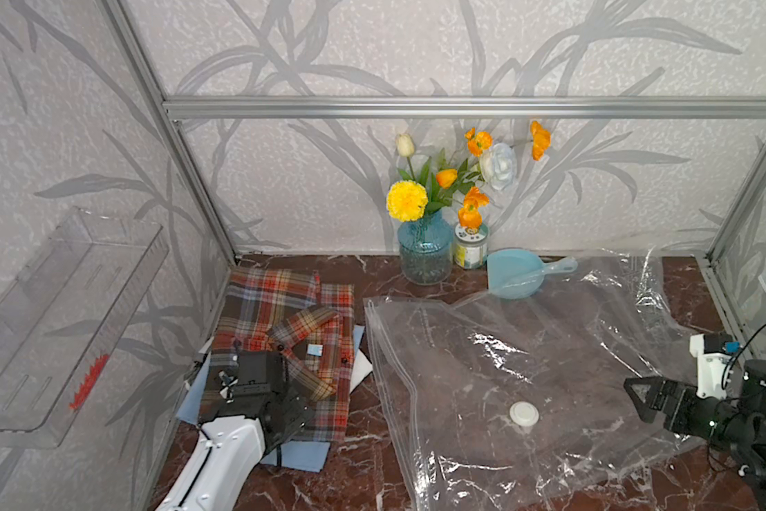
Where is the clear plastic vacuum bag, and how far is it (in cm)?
(503, 413), 96.3 cm
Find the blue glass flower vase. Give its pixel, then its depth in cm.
(426, 240), 111.1 cm
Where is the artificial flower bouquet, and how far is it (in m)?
(540, 139), 0.952 m
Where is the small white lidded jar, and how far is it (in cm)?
(469, 245), 116.2 cm
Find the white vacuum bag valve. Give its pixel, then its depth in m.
(522, 413), 0.949 m
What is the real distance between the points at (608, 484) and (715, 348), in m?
0.33
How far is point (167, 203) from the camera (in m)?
1.02
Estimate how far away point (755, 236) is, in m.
1.14
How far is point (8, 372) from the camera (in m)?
0.65
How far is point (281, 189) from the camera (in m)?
1.12
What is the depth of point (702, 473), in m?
0.90
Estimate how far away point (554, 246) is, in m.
1.27
